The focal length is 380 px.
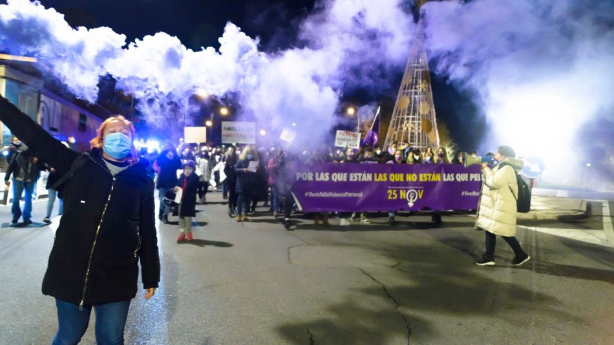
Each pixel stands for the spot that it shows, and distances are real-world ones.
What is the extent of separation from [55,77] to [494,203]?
1369 centimetres

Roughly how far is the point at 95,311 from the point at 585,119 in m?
31.0

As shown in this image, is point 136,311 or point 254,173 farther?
point 254,173

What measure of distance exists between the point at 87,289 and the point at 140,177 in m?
0.65

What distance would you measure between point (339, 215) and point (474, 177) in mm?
3703

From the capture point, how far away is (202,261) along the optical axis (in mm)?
5531

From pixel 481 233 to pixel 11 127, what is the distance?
28.1 ft

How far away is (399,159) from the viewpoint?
439 inches

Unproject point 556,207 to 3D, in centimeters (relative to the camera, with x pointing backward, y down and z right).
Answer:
(-1302, 119, 859)

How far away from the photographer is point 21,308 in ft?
12.2

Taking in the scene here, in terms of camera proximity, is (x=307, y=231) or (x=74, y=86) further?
(x=74, y=86)

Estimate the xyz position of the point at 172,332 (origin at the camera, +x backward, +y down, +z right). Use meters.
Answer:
(-3.33, 1.41, -1.19)

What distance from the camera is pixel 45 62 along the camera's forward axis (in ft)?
33.4

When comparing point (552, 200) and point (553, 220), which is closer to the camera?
point (553, 220)

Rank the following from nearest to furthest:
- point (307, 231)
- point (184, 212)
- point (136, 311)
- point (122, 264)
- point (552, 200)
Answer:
point (122, 264) → point (136, 311) → point (184, 212) → point (307, 231) → point (552, 200)

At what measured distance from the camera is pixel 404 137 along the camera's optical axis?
36500mm

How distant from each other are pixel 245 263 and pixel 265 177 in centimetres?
504

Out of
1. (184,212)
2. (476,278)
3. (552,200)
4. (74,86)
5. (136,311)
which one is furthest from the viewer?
(552,200)

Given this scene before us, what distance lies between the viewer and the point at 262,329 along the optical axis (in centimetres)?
342

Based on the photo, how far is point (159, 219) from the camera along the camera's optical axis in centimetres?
884

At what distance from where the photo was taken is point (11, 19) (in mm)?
7777

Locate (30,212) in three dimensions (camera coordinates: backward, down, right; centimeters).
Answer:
(-776, 83, -567)

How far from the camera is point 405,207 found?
914 centimetres
